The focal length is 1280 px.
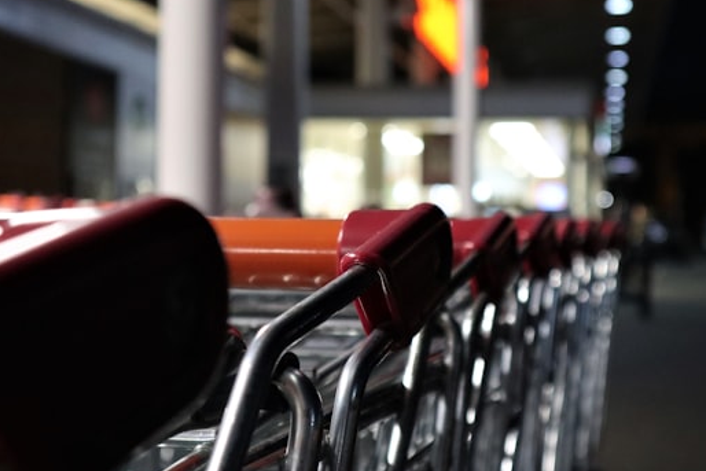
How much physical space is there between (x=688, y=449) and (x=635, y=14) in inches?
815

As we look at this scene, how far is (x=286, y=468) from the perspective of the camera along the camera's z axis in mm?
993

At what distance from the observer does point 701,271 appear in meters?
30.5

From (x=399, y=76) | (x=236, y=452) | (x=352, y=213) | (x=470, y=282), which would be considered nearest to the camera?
(x=236, y=452)

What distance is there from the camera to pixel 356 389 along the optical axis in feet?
3.54

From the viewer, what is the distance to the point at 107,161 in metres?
26.0

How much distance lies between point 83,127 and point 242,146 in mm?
9897

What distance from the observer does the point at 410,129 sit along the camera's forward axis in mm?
26756

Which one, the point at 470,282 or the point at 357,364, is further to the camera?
the point at 470,282

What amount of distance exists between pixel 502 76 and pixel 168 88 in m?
36.2

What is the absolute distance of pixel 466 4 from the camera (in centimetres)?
1318

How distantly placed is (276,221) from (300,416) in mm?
542

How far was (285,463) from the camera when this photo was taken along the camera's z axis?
998mm

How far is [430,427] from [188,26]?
14.2ft

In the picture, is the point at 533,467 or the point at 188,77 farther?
the point at 188,77

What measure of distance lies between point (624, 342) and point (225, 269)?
11.2 meters

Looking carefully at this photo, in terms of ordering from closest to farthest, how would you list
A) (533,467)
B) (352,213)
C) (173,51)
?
(352,213), (533,467), (173,51)

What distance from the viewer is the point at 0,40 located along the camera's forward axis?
21.2 meters

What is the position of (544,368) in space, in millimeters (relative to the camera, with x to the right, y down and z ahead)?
(443, 308, 2967)

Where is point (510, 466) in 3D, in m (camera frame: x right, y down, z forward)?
(0.32, 0.47, 2.61)

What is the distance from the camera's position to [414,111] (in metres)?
24.4

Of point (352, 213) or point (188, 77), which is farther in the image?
point (188, 77)

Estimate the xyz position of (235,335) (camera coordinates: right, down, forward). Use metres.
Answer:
(-0.09, 0.08, 1.00)
